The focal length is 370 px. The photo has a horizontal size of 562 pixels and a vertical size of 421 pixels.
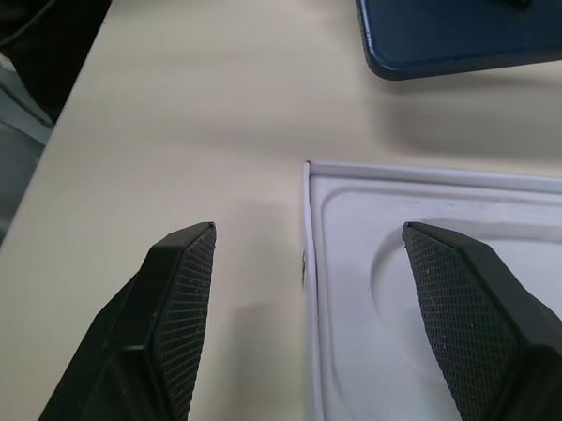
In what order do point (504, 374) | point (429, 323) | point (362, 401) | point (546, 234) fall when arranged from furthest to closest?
1. point (546, 234)
2. point (362, 401)
3. point (429, 323)
4. point (504, 374)

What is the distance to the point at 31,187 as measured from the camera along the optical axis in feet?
0.526

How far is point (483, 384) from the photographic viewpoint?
0.214 ft

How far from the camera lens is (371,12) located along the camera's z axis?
157 millimetres

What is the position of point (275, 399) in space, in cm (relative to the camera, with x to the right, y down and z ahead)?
(-0.2, 5.9, 11.4)

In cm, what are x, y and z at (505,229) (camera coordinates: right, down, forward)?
(9.1, 0.8, 14.9)

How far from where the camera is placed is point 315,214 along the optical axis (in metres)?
0.150

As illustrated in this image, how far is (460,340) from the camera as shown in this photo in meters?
0.072

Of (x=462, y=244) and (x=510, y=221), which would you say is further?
(x=510, y=221)

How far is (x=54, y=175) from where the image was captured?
166 mm

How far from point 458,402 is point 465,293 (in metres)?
0.022

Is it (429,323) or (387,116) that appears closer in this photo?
(429,323)

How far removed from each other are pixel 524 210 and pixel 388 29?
0.096 metres

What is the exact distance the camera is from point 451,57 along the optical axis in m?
0.151

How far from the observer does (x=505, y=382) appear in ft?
0.200

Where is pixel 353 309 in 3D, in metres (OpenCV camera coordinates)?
(0.025, 0.035, 0.131)

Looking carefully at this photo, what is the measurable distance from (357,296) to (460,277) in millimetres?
63

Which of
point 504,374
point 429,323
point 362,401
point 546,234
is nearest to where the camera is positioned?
point 504,374

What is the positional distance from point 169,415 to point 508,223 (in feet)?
0.478

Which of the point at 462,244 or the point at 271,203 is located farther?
the point at 271,203

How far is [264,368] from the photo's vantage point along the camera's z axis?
11.9cm

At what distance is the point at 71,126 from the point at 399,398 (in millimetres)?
185

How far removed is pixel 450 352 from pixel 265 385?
2.46 inches
